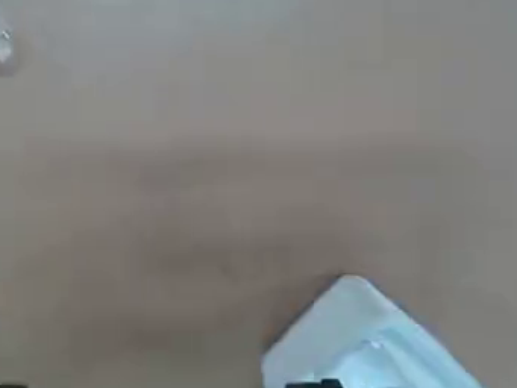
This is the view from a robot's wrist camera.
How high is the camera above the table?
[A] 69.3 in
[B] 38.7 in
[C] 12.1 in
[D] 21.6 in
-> D
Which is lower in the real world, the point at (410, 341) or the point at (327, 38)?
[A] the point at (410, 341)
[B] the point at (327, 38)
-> B
